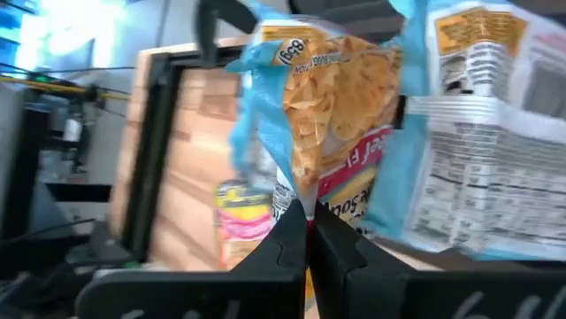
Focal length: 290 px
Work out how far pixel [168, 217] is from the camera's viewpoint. 432 mm
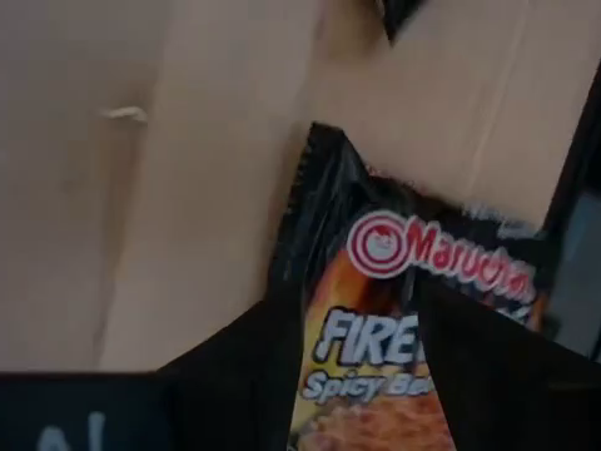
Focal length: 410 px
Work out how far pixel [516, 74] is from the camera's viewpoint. 188 mm
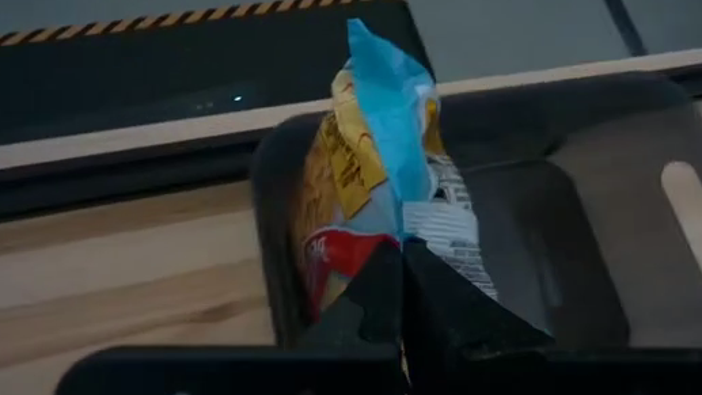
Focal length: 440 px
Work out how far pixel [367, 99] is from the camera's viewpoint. 115 mm
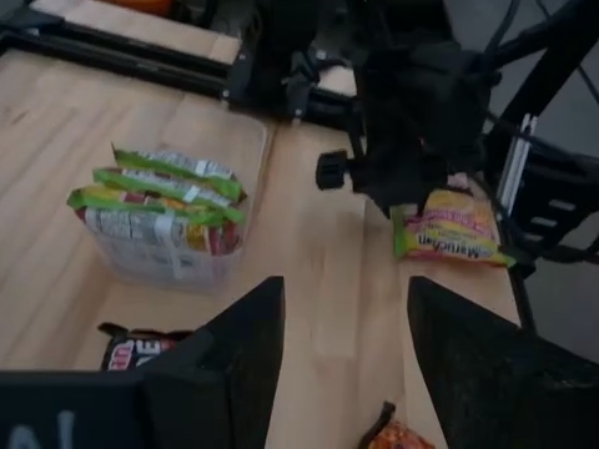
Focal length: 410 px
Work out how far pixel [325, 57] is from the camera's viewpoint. 720 mm
